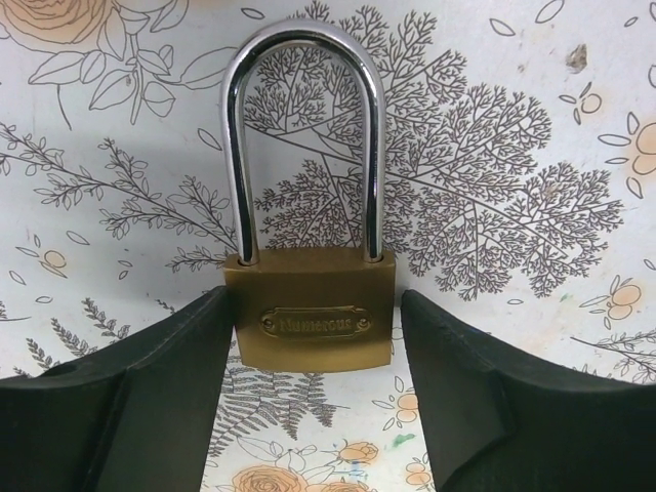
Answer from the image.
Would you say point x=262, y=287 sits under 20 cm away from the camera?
yep

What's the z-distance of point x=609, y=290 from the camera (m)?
Point x=609, y=290 sits about 0.148 m away.

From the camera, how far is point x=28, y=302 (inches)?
Approximately 6.1 in.

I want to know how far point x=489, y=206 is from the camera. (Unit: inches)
Close to 5.2 in.

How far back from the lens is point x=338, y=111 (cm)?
The depth is 11.8 cm.

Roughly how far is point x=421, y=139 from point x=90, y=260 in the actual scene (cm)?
Around 12.3 cm.

